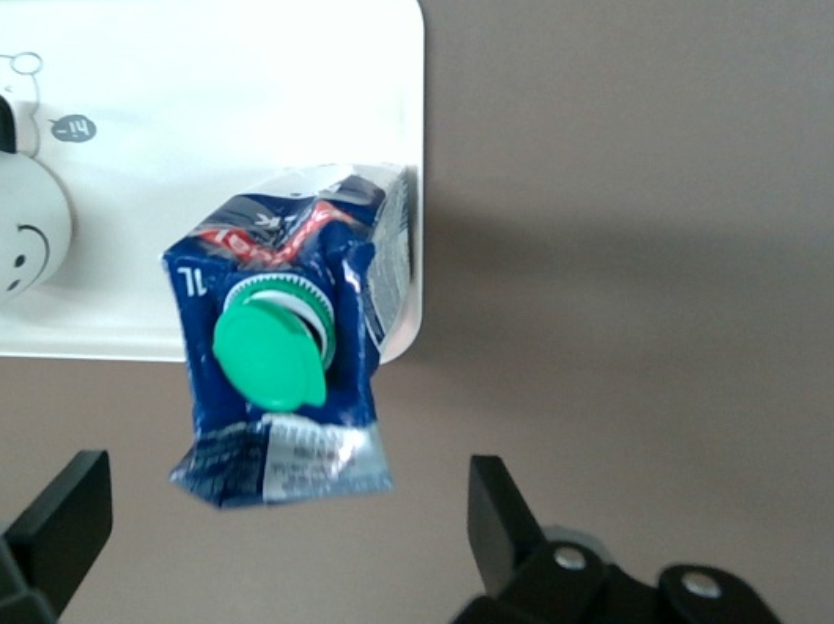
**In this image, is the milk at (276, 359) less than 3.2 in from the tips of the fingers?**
Yes.

